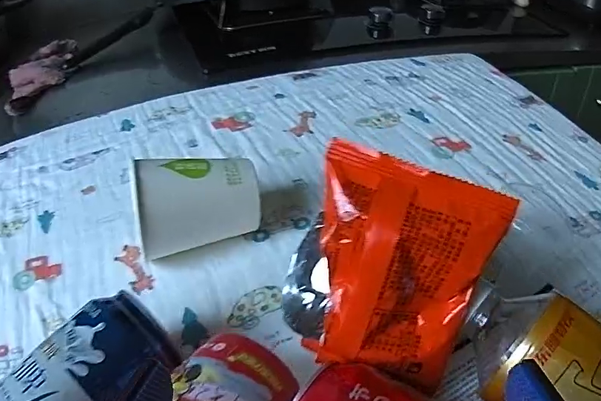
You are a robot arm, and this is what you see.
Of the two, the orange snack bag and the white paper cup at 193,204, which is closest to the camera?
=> orange snack bag
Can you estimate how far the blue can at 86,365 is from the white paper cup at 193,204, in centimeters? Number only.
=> 12.9
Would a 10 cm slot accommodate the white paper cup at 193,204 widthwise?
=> yes
